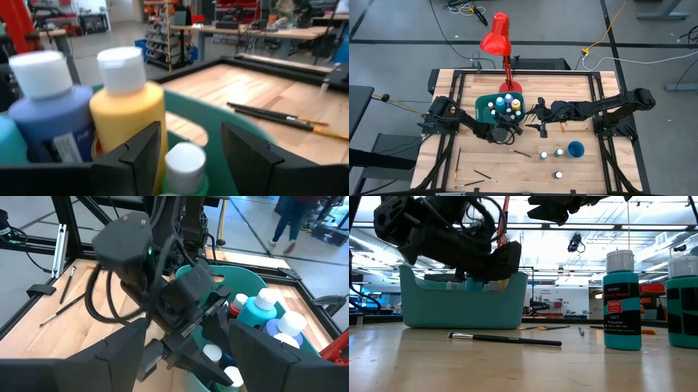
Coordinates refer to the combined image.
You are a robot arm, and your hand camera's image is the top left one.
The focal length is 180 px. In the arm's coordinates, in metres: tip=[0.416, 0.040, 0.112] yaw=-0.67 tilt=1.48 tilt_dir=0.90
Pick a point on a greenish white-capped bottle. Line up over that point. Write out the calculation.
Greenish white-capped bottle: at (185, 160)
Spot straight below the gripper: (190, 152)
Offset right in the picture ≈ -0.004 m
Offset up in the picture ≈ -0.007 m
Picture right, in the arm's axes = (cos(yaw), sin(yaw)) = (cos(-0.67), sin(-0.67)) = (0.784, -0.621)
Picture up, in the arm's axes = (-sin(yaw), cos(yaw)) = (0.621, 0.784)
Move = offset right × picture right + offset up × picture up = -0.004 × (0.784, -0.621) + (-0.007) × (0.621, 0.784) = (-0.007, -0.003) m
Target = tip + move = (0.416, 0.040) + (-0.007, -0.003) = (0.409, 0.037) m
Length of the move = √((-0.007)² + (-0.003)²) = 0.008 m
Already lined up (within 0.02 m)? 0.008 < 0.02, so yes
